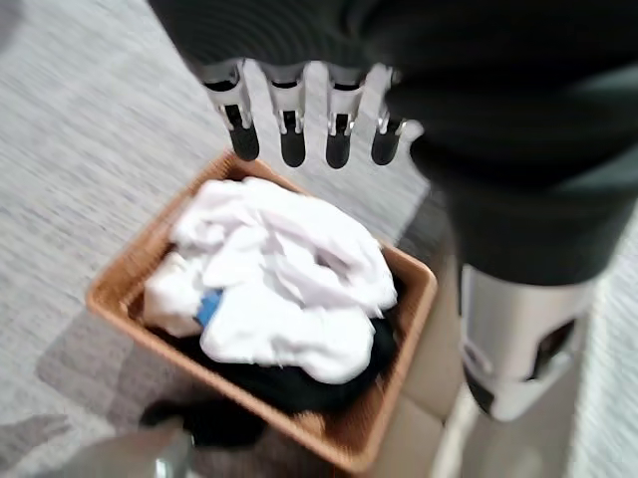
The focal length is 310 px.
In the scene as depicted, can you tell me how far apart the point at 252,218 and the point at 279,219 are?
0.04 m

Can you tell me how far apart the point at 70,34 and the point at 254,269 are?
919 mm

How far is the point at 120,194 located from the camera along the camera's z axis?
27.00 inches

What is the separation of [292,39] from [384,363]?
0.47 meters

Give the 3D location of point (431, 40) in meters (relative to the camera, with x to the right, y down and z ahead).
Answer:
(0.017, -0.036, 0.051)

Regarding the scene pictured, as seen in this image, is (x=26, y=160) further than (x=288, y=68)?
Yes

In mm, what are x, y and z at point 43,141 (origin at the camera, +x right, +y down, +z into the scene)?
(-627, -257, 686)

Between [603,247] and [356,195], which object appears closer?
[603,247]

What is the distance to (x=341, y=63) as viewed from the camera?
0.07 m

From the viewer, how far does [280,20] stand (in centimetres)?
6.1

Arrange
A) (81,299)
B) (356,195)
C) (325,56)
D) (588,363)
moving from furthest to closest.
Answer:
(356,195) > (81,299) > (588,363) > (325,56)

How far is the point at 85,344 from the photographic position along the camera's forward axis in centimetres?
56.9

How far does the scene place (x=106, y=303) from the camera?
1.328 feet

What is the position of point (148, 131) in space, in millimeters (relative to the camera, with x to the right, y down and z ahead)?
(-434, -306, 760)

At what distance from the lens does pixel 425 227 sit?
2.842 feet

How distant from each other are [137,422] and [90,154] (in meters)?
0.58

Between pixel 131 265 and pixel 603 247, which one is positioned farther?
pixel 131 265

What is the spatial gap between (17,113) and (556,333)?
1.04m

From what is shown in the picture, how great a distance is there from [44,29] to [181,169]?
55.7 centimetres

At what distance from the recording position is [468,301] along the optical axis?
113mm

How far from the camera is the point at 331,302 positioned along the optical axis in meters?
0.44

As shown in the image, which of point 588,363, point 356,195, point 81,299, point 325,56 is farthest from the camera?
point 356,195

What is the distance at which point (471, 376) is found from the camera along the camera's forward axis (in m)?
0.14
